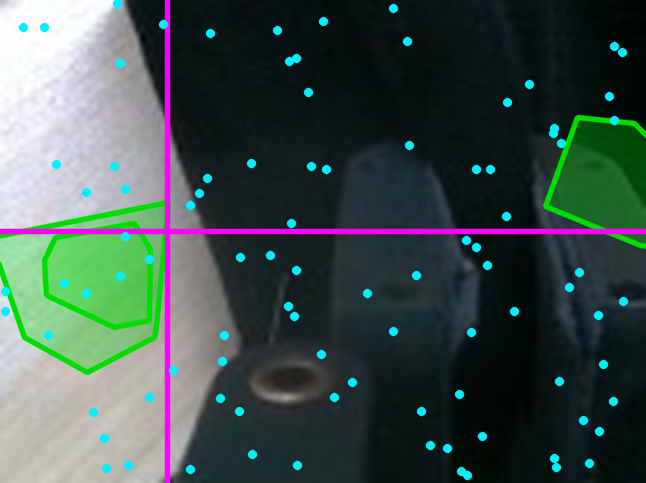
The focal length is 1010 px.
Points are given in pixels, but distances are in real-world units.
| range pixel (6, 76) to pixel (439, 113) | 3 in |
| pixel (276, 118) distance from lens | 5 in |
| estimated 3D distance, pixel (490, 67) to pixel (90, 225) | 3 in |
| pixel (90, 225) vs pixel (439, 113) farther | pixel (90, 225) |
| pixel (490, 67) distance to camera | 4 in |
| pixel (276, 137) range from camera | 5 in |
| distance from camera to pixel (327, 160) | 5 in |
